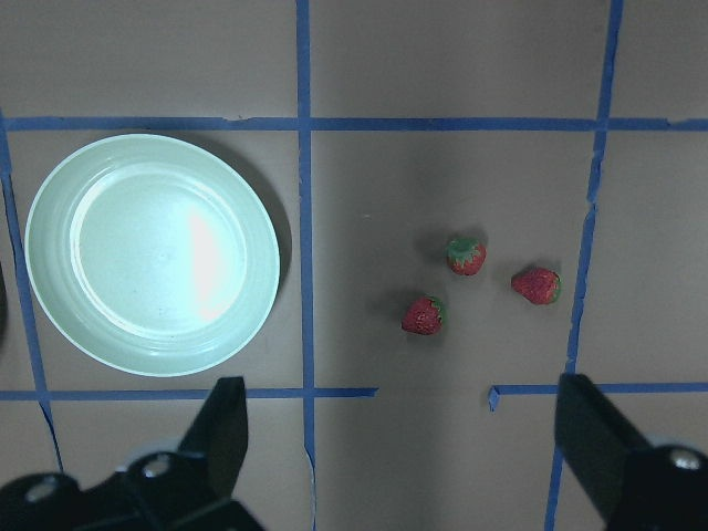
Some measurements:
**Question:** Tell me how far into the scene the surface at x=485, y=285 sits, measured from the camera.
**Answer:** Approximately 44.7 centimeters.

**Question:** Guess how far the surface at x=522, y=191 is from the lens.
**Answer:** Roughly 42.5 centimeters from the viewpoint.

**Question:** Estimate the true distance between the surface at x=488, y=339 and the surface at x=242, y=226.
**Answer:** They're about 23.4 centimeters apart.

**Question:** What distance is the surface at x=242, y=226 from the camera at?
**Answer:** 41.7 centimeters.

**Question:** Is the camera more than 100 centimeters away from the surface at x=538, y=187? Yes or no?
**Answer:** no

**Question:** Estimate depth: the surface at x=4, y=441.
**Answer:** Depth: 47.2 centimeters.

